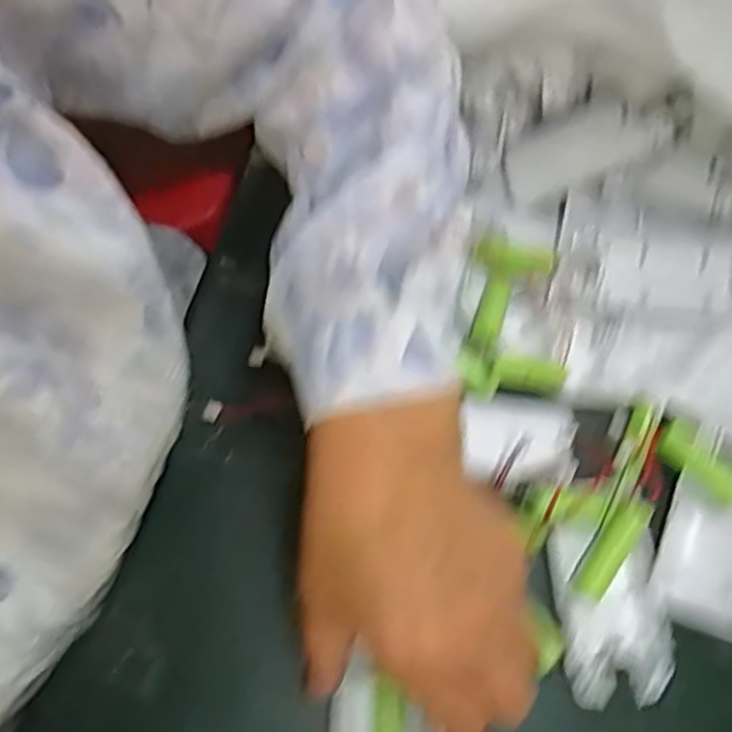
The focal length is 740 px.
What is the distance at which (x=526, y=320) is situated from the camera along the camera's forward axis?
41.0 cm

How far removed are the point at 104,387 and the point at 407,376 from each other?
111mm

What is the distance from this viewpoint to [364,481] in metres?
0.284

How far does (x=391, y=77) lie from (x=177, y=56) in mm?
85

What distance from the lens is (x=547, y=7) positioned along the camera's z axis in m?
0.373

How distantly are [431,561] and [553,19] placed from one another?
0.281m

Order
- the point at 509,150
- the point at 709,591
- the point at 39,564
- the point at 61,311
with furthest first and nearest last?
the point at 509,150
the point at 709,591
the point at 39,564
the point at 61,311

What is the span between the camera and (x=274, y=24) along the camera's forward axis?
0.273 metres

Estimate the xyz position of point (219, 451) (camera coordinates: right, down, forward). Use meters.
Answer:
(-0.077, 0.045, 0.389)

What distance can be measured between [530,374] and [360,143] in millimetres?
162

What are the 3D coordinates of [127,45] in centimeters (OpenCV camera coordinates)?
(-7.7, -10.4, 24.1)

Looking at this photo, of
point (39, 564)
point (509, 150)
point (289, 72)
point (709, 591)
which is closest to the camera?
point (39, 564)

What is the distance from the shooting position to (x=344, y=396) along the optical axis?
286mm

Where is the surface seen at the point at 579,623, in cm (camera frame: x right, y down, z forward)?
(10.1, 12.2, 35.1)

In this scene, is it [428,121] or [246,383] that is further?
[246,383]

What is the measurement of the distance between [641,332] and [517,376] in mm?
78

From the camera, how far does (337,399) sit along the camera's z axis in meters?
0.287

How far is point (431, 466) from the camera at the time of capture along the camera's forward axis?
0.287 meters

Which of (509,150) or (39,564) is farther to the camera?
(509,150)

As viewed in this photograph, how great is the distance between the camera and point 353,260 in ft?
0.944

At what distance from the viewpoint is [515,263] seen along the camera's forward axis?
0.412 metres

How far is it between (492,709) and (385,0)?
0.927 feet
